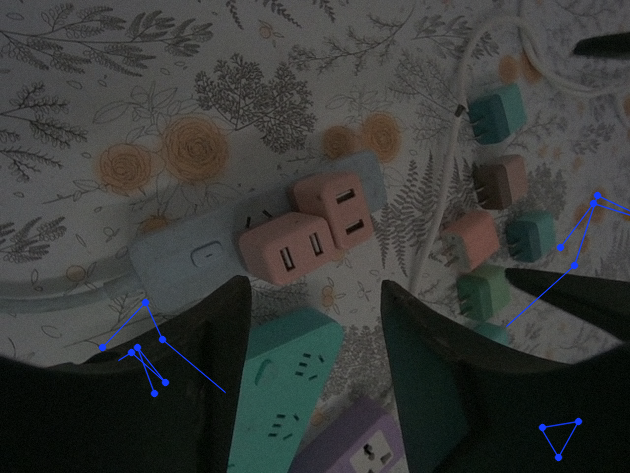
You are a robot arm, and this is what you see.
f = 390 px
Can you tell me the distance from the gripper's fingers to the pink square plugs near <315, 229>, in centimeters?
5.7 cm
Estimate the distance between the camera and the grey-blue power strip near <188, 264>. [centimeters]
21.7 cm
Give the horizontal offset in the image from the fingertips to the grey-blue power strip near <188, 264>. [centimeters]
left: 7.1 cm
